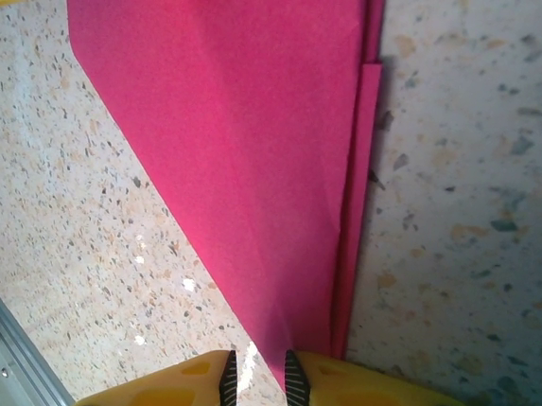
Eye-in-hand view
<question>Sideways distance, fingertips to the paper at (233, 98) (cm)? Leave out the unit. Count left as positive.</question>
<answer>0.7</answer>
<question>Estimate how much forward motion is left before the fingertips draw level with the paper at (233, 98). (in cm) Leave out the unit.</question>
<answer>1.5</answer>
